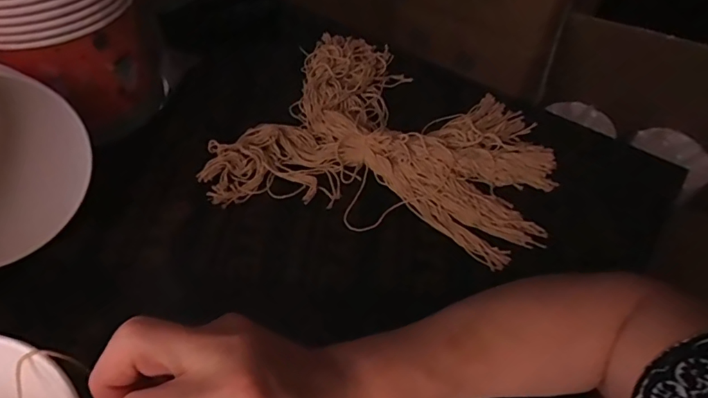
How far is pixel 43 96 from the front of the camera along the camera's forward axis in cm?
40.3

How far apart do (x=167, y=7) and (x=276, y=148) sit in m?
0.283

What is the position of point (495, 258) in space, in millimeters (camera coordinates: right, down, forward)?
(126, 53, 438)

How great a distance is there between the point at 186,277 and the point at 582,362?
0.312 m

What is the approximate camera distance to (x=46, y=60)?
43.1cm

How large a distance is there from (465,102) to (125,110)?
1.247 feet

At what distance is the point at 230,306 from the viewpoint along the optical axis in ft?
1.353

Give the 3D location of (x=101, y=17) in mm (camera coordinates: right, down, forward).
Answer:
(-224, -160, 435)

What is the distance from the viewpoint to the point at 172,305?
0.410 meters

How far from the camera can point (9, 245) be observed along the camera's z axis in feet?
1.368

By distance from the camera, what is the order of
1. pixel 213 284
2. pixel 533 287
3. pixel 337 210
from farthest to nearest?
pixel 337 210 → pixel 213 284 → pixel 533 287

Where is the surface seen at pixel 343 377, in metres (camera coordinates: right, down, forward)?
(-0.006, 0.098, 0.270)

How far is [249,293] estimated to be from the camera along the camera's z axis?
16.43 inches

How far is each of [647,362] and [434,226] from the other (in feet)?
0.707

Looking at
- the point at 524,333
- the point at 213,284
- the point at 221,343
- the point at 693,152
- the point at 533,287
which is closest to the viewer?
the point at 221,343

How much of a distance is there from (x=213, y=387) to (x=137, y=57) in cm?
40.2

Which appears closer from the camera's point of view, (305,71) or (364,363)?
(364,363)

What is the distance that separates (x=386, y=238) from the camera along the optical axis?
450 mm

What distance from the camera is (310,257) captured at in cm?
43.7

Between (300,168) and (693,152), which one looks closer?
(300,168)

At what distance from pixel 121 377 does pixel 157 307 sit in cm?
19.6

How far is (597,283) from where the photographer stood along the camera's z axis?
0.334m

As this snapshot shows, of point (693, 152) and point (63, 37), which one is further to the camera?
point (693, 152)
